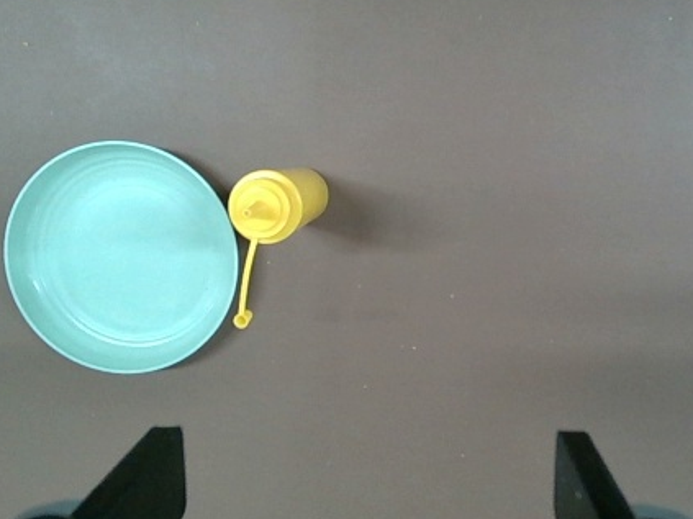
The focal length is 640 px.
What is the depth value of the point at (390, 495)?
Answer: 59 cm
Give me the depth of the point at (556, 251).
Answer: 53 cm
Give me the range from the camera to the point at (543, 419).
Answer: 56 cm
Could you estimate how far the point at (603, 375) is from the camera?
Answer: 55 cm
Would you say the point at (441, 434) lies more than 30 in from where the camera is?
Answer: no
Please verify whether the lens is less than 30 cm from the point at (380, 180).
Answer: no
